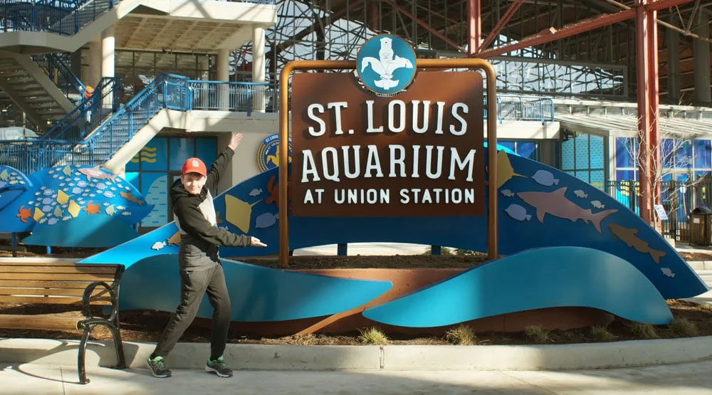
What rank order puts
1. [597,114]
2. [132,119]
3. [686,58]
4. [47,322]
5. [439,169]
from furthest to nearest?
[686,58] → [597,114] → [132,119] → [439,169] → [47,322]

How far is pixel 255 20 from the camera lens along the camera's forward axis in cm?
2703

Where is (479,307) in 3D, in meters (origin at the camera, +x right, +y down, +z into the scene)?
(1.18, 1.06, 7.10)

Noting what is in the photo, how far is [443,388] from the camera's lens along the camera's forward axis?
5891mm

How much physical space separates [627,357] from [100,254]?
5994mm

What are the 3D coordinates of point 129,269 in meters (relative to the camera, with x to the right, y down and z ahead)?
(-2.33, 0.74, 7.66)

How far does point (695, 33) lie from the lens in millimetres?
43688

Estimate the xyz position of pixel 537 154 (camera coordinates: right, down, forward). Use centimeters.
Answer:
(845, -198, 3447)

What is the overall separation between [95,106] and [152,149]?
407 centimetres

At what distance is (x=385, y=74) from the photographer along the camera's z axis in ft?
27.0

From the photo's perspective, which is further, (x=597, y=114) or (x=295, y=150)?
(x=597, y=114)

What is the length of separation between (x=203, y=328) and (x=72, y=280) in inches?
55.2

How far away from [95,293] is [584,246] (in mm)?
5561

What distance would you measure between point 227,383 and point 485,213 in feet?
13.1

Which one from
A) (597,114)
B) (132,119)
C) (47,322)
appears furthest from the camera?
(597,114)

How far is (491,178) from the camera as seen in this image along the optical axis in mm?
8211

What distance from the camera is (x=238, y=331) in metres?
7.54

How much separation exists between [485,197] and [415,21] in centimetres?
3409

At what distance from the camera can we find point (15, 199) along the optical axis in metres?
15.2

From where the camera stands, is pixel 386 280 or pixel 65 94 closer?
pixel 386 280

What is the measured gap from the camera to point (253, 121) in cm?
2633

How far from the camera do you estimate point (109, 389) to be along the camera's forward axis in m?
5.82

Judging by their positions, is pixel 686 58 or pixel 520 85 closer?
pixel 520 85
